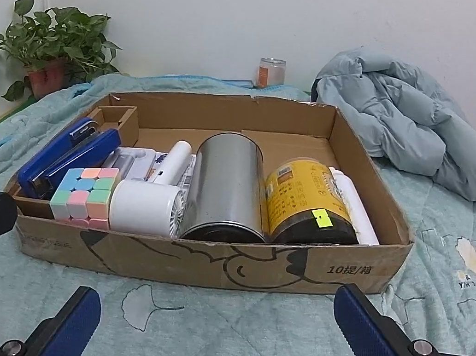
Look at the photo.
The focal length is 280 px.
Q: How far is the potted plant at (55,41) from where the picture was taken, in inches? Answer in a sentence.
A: Along the camera's viewing axis, the potted plant at (55,41) is 24.3 in out.
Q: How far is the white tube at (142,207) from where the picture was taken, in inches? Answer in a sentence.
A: Along the camera's viewing axis, the white tube at (142,207) is 9.1 in out.
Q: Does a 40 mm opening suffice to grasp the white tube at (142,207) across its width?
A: no
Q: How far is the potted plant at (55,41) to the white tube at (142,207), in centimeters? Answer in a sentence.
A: Measured point to point, the potted plant at (55,41) and the white tube at (142,207) are 72.9 cm apart.
